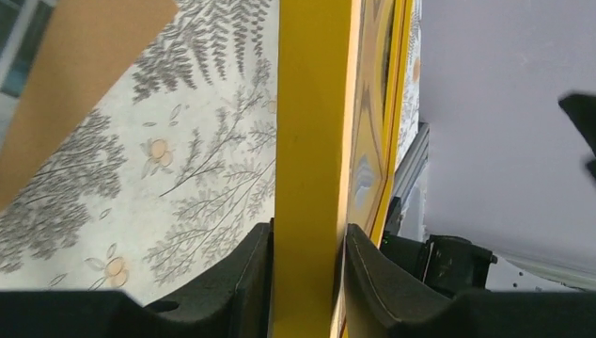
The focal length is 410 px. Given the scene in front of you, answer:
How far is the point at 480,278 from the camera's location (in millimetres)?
498

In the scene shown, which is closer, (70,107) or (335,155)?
(335,155)

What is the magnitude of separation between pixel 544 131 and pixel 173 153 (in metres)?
0.688

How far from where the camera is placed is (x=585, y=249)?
75.9 cm

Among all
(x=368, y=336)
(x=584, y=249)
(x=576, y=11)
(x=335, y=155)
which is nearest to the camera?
(x=368, y=336)

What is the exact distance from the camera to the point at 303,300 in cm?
11.4

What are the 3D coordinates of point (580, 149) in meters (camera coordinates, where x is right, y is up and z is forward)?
(0.491, 0.035, 0.675)

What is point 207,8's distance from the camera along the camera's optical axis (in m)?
0.222

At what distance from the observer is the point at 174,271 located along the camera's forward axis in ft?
0.765

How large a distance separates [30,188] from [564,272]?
0.883 metres

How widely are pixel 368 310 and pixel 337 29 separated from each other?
2.50 inches

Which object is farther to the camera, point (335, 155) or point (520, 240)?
point (520, 240)

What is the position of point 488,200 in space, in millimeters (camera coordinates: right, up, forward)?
(397, -65, 821)

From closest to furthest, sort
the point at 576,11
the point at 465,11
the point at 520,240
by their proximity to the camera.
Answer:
the point at 576,11 < the point at 465,11 < the point at 520,240

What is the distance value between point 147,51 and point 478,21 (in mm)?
601

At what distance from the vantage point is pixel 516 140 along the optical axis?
0.722 metres

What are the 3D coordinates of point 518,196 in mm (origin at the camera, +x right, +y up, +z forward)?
(439, -54, 781)

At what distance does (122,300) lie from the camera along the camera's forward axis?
0.118 feet

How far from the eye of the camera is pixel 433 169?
0.844 m

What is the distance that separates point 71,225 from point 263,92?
0.150m

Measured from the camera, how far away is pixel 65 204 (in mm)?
170

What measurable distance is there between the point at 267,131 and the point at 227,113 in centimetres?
4.7
